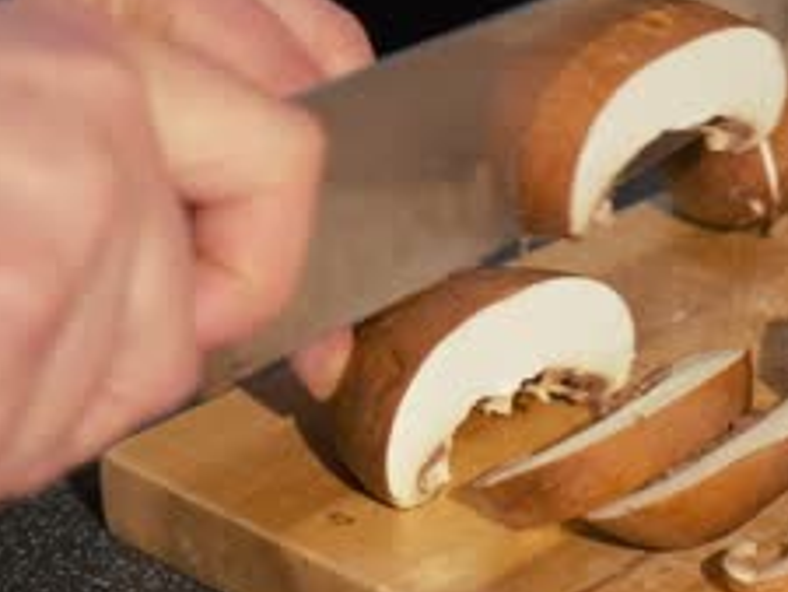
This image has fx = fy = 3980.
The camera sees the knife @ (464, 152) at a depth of 79 centimetres.
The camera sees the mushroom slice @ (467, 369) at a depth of 81 centimetres.
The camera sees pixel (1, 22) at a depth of 63 centimetres.
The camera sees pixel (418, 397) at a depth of 80 centimetres.
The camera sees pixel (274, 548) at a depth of 80 centimetres.
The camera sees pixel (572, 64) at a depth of 82 centimetres.
